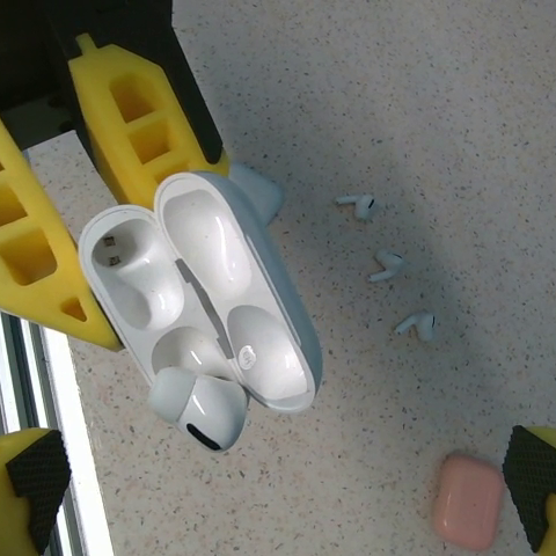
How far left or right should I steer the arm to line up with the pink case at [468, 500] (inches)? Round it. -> 5 in to the right
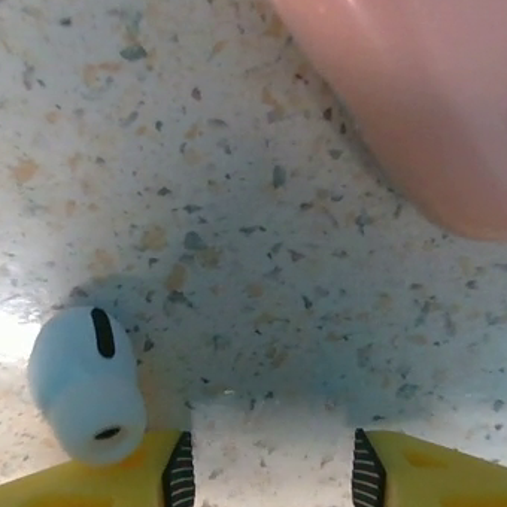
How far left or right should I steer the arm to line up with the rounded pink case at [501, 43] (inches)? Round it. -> 1 in to the right
